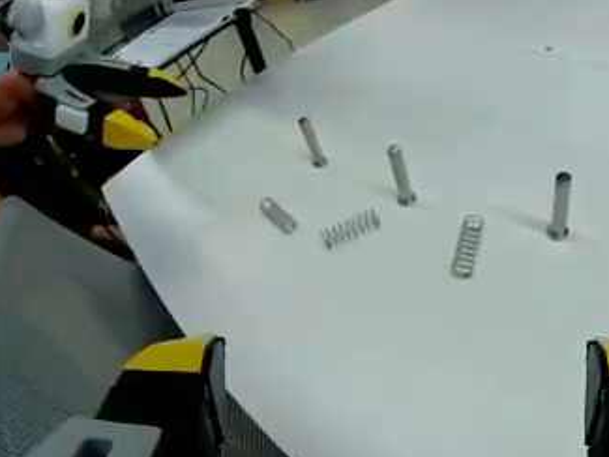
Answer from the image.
relative depth the point at (237, 105) wrt the point at (484, 435): 459mm
relative depth the point at (173, 147) wrt the point at (433, 72): 116mm
relative depth the point at (231, 184) wrt the point at (263, 296): 140mm
measured distance the point at (263, 296) to the point at (237, 105): 420mm
the point at (484, 133) observed depth: 372mm
